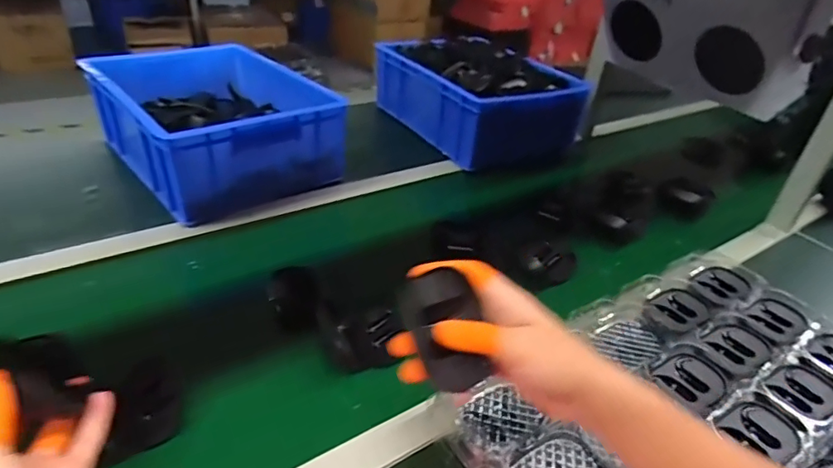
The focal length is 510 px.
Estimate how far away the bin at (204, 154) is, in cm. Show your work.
Edge pixels: (97, 115), (347, 115)
True span ≈ 44.3 cm
Span in the image = 347 − 97 = 250 px
Depth = focal length × true span / span in the image = 510 × 44.3 / 250 = 90.4 cm
